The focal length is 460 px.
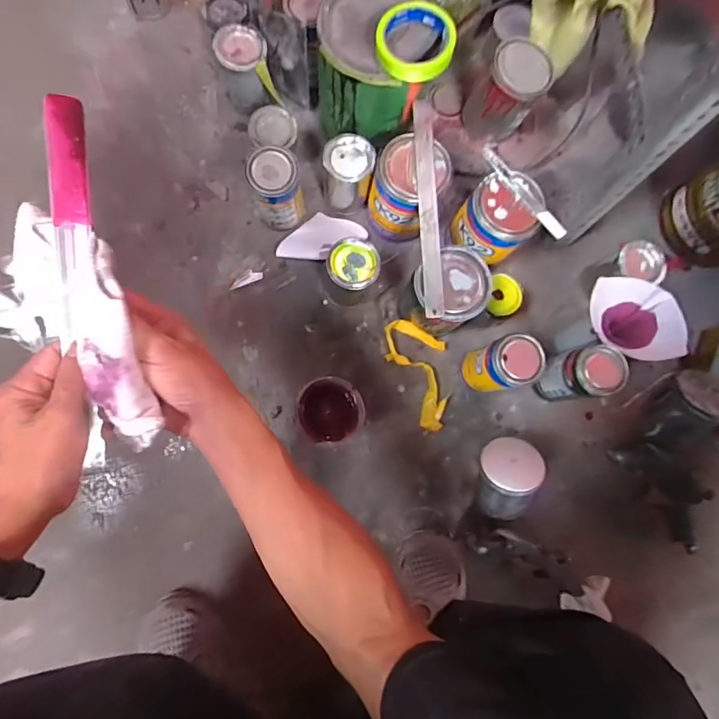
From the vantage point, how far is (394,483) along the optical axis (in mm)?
686

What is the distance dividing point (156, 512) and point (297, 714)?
0.328 metres

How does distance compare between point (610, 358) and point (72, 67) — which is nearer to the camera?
point (610, 358)

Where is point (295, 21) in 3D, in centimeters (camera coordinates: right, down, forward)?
(-9.0, -46.7, 63.0)

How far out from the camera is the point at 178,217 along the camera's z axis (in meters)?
0.711

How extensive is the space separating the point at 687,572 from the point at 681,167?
23.41 inches

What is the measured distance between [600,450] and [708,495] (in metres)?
0.139

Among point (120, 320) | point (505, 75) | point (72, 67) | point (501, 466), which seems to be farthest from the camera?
point (72, 67)

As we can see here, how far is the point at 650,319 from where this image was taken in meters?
0.592

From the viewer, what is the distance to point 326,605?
0.354 meters

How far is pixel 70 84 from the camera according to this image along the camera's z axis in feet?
2.389

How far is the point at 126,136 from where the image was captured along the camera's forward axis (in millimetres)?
727

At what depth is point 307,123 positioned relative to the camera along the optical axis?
0.750 m

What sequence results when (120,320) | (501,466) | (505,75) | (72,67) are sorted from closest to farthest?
(120,320)
(501,466)
(505,75)
(72,67)

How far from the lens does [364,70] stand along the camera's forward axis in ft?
1.886

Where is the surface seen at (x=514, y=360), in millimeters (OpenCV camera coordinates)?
(198, 1, 585)

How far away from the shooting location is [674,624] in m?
0.695

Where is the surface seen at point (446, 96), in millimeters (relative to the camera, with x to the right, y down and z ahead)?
(142, -434, 755)

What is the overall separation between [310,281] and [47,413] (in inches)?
18.35

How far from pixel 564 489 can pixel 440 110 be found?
652 millimetres

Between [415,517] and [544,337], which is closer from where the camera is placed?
[415,517]

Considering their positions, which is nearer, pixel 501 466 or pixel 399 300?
pixel 501 466

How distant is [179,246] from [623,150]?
0.626 meters
